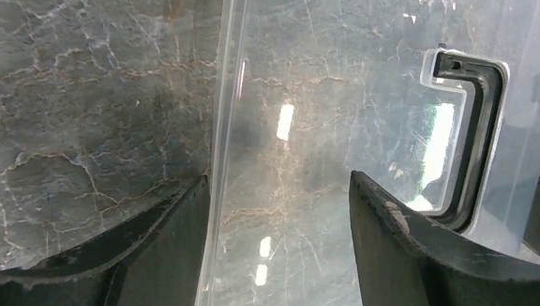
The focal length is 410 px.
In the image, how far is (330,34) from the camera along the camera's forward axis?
0.546 feet

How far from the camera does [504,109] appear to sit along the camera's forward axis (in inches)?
10.05

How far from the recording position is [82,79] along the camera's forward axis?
12.3cm

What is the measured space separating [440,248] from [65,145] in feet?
0.356

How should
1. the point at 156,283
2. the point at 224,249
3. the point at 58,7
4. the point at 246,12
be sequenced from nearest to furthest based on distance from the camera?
the point at 156,283 < the point at 58,7 < the point at 246,12 < the point at 224,249

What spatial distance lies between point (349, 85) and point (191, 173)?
0.262 ft

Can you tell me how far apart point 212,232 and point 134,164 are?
43 mm

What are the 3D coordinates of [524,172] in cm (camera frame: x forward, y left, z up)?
(29.3, -18.8, -1.4)

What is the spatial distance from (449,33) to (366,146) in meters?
0.077

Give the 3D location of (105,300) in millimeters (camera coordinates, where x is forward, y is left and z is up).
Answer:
(64, 25, -22)

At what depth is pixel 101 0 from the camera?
0.119 meters

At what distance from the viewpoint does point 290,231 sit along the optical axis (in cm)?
18.4

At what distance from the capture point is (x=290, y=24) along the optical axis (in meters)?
0.155

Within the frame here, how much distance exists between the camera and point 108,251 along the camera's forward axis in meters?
0.082

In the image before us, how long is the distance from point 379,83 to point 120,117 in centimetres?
11.7

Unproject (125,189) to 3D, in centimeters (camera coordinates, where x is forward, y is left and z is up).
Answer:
(13.9, 4.9, -1.2)

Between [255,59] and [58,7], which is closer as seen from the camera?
[58,7]

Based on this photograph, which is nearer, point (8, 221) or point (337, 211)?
point (8, 221)

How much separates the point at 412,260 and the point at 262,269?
113 millimetres

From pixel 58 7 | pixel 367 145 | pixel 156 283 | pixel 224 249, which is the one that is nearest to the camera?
pixel 156 283

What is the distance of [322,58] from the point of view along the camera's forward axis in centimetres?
16.8

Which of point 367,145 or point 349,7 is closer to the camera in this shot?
point 349,7

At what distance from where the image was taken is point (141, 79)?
0.432 ft
